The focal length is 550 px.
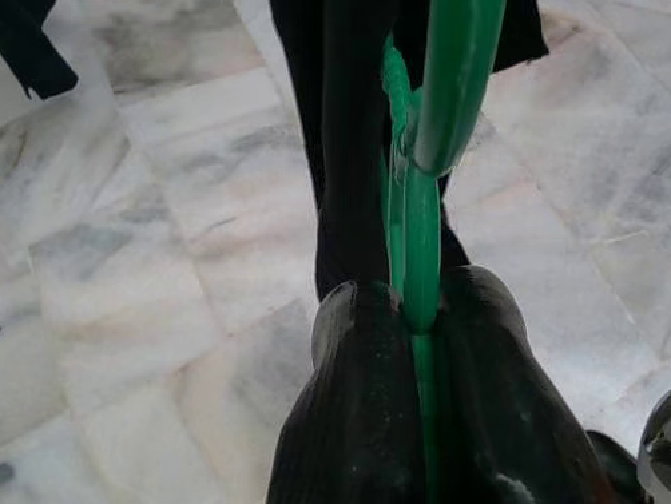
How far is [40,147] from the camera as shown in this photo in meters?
1.097

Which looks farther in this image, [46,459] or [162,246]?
[162,246]

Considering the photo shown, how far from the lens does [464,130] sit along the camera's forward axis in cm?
6.5

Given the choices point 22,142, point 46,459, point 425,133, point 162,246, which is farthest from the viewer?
point 22,142

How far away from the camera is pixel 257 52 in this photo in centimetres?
111.3

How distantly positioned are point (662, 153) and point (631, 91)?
0.480ft

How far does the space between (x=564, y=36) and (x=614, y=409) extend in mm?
751

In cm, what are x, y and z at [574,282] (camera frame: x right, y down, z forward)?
(39.4, 5.0, 86.9)

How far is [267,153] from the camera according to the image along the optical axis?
3.284 ft

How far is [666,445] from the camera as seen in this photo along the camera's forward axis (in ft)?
1.230

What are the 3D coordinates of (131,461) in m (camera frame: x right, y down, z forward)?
(-0.297, 0.308, 0.813)

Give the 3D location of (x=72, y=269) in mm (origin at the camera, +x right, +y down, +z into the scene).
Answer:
(-446, 30, 967)

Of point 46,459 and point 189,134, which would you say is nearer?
point 46,459

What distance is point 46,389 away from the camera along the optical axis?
88.2cm

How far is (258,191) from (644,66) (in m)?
0.787

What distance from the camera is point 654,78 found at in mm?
1024

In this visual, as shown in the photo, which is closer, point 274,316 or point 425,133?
point 425,133

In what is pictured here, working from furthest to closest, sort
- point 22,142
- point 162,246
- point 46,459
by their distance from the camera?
point 22,142 > point 162,246 > point 46,459

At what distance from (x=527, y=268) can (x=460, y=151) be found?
880 millimetres

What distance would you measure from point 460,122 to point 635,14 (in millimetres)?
1290

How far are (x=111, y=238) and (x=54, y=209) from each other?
139 millimetres

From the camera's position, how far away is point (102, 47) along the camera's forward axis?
3.916 feet

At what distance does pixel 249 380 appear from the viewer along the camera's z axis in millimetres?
838
